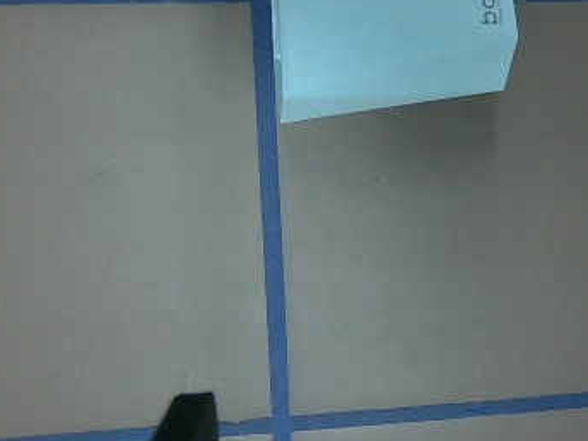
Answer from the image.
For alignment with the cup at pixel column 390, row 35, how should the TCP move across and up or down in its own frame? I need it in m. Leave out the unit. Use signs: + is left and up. [0.016, 0.073]
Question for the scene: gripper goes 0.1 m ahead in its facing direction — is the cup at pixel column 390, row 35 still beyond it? Yes
